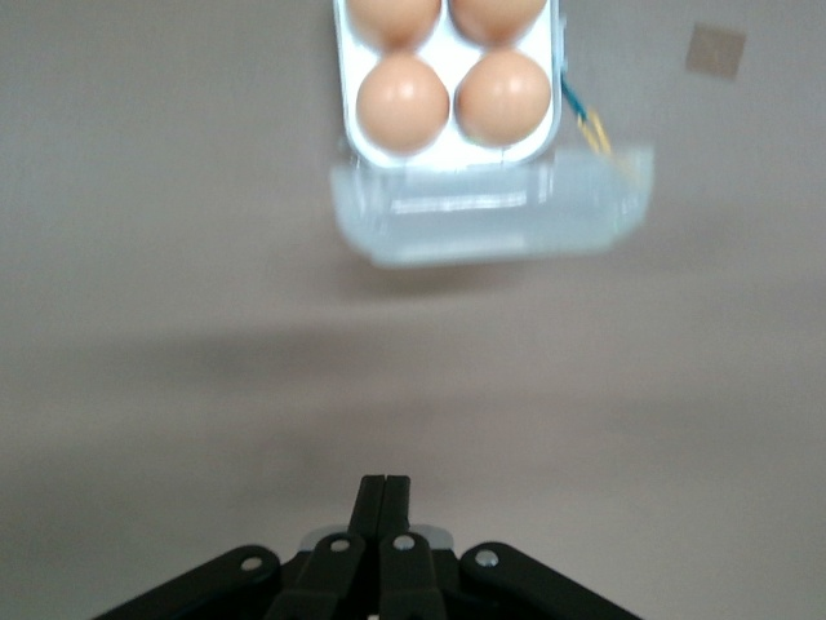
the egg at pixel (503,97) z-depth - 0.209 metres
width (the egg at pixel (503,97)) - 0.037 metres
